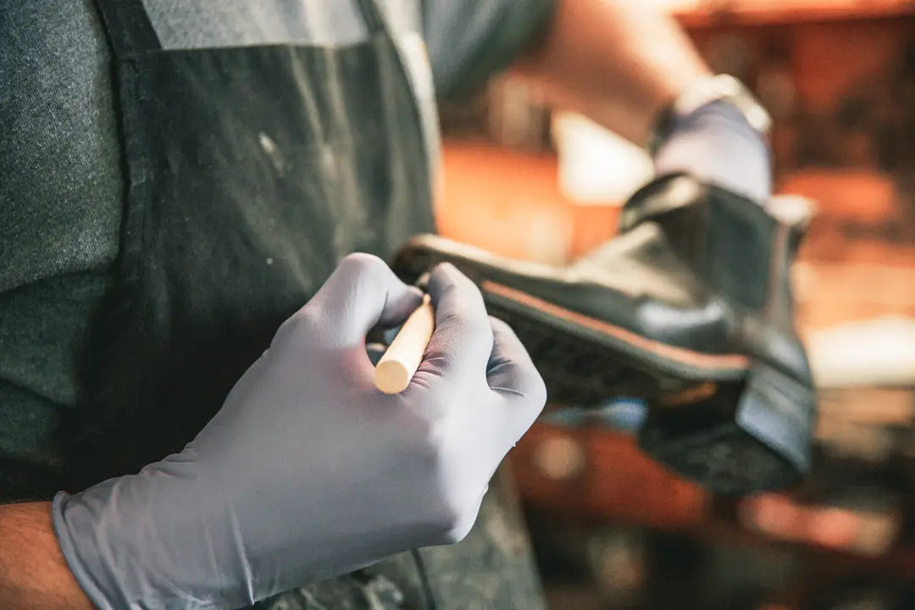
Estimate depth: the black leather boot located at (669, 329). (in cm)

63 cm

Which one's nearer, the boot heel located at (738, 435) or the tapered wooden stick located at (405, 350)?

the tapered wooden stick

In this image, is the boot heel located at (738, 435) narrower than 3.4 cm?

no

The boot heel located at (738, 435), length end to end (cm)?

10 cm

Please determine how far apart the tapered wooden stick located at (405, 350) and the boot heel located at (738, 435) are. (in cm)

24 cm

